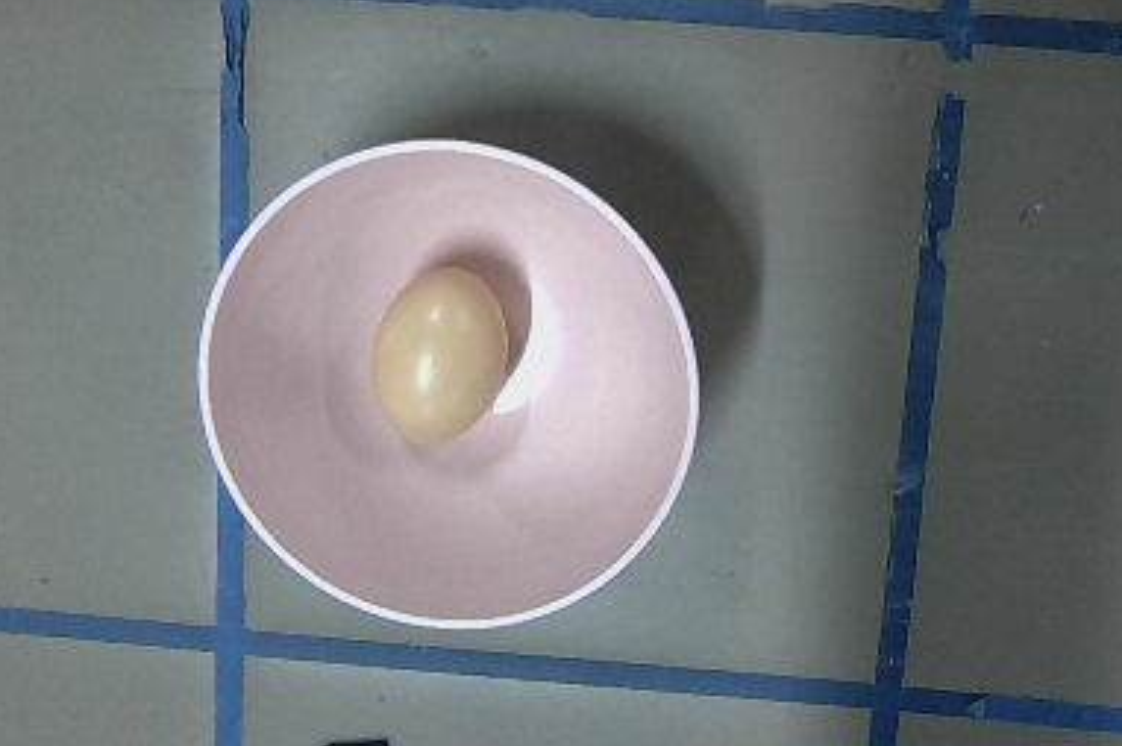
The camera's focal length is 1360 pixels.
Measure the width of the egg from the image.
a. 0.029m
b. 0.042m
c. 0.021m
b
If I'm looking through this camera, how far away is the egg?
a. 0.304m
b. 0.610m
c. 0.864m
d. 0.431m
d
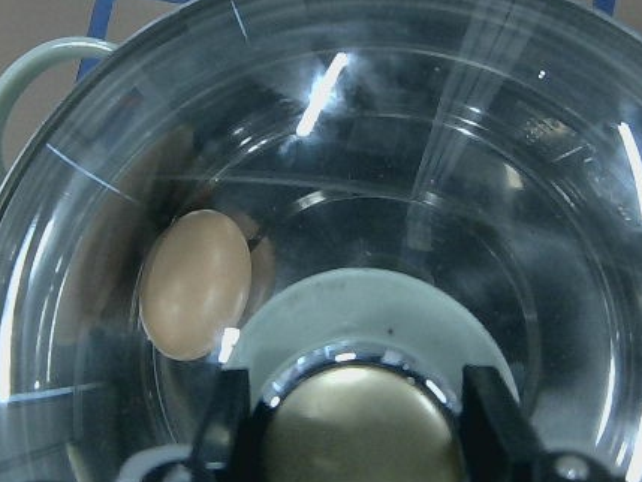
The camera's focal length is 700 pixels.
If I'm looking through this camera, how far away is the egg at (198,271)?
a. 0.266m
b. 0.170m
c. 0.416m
a
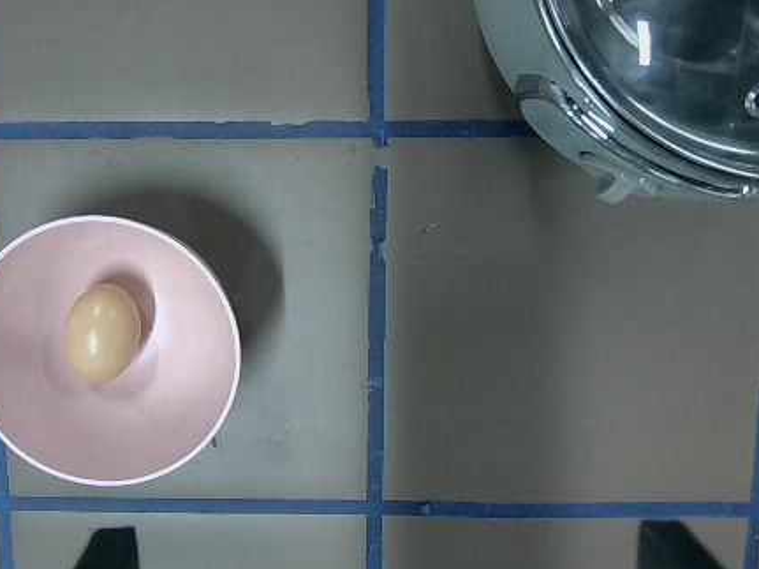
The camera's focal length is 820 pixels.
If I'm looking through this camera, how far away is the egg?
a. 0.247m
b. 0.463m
b
